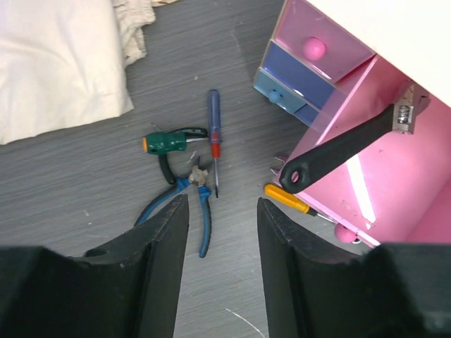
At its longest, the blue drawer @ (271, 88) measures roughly 7.7 cm.
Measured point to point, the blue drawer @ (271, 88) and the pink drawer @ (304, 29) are 16.4 cm apart.
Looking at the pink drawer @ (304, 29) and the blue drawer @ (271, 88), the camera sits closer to the pink drawer.
